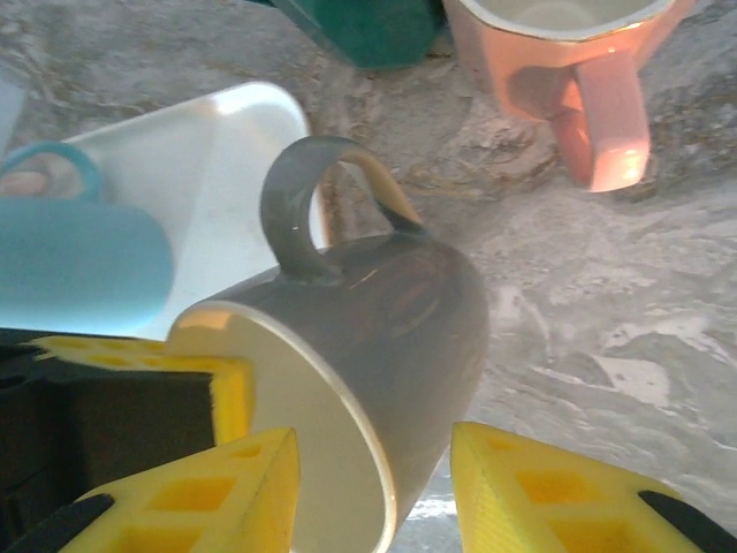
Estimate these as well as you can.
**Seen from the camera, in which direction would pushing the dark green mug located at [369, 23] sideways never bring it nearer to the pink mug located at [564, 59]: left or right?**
left

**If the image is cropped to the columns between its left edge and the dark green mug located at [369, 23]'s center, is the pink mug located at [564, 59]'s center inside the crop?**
no

